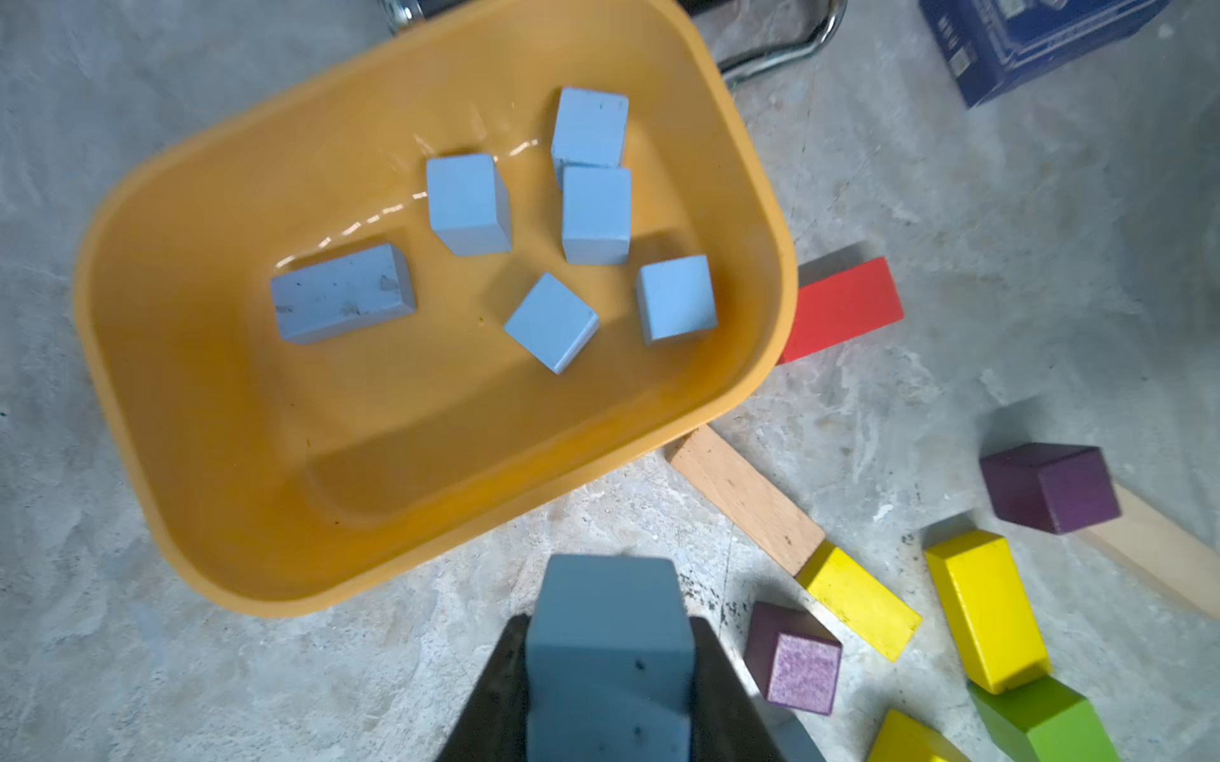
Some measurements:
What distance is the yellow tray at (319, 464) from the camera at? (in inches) approx. 8.4in
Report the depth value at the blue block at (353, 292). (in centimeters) approx. 20.0cm
